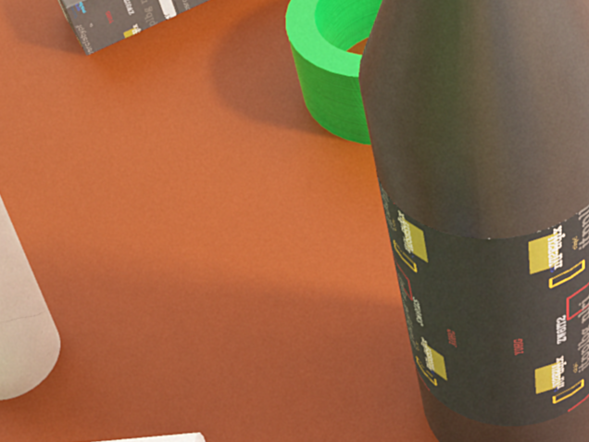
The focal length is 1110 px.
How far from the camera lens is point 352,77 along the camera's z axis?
536 millimetres

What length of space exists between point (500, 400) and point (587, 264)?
0.071 meters

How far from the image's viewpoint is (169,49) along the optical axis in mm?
652

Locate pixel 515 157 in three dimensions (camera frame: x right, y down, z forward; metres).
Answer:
(0.060, -0.017, 0.301)

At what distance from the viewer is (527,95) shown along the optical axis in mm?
293

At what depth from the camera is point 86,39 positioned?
655 millimetres

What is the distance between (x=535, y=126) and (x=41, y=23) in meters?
0.466

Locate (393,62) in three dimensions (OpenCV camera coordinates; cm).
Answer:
(2.7, -4.4, 30.5)

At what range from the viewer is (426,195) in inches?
12.73

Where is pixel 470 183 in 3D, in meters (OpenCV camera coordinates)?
(0.049, -0.010, 0.310)

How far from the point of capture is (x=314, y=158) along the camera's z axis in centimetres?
57.2

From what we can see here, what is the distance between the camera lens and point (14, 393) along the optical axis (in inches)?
19.99

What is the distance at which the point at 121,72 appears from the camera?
64.7cm

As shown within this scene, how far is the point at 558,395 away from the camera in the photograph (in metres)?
0.397
